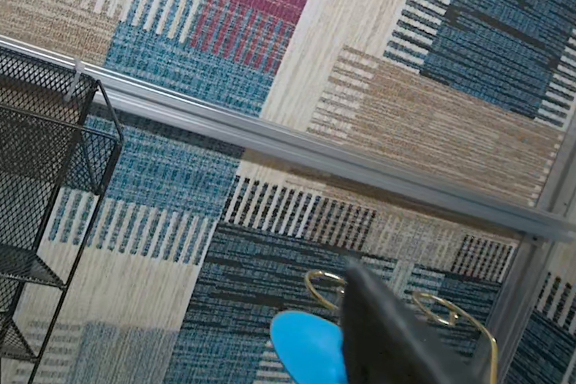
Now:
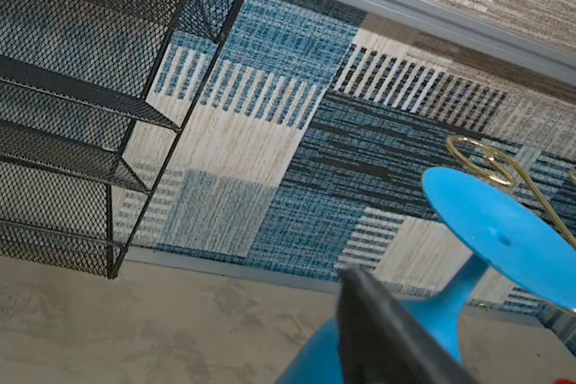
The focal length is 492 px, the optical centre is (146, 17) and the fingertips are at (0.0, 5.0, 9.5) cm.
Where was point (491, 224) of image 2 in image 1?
[331, 365]
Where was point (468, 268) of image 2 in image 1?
out of view
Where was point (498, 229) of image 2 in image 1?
[337, 369]
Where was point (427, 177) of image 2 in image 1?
[280, 321]
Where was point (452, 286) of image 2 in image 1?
out of view
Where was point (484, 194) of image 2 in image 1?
[326, 334]
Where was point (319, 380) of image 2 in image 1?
out of view
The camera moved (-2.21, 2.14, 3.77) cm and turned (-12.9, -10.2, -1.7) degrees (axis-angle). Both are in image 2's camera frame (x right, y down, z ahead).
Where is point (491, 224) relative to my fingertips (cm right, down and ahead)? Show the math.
Match in image 1: (331, 365)
Lens distortion: small
Without the rotation = (331, 365) rotated by (12.9, 10.2, 1.7) degrees = (399, 245)
Shift in x = 399 − 491 = -92 px
Pixels from centre = 399 − 146 = 253 px
Depth = (focal length × move right − pixels from centre × move ahead) / shift = (492 × (-2.21) − 253 × 3.77) / (-92) = (-1087.32 − 953.81) / (-92) = -2041.13 / (-92) = 22.2 cm
Right of the camera ≈ 15.6 cm
Down from the camera ≈ 8.8 cm
From the fingertips = (right, down, depth) − fingertips = (15.6, 8.8, 22.2) − (0.0, 5.0, 9.5) = (15.6, 3.8, 12.7) cm
Between the fingers? no
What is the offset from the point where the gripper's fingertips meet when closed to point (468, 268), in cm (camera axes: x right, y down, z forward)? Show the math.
Match in image 1: out of view, so can't triangulate
Depth by eye ≈ 23.9 cm
Right of the camera ≈ 15.7 cm
Down from the camera ≈ 11.4 cm
From the fingertips = (right, down, depth) − fingertips = (15.7, 11.4, 23.9) − (0.0, 5.0, 9.5) = (15.7, 6.4, 14.4) cm
Between the fingers? no
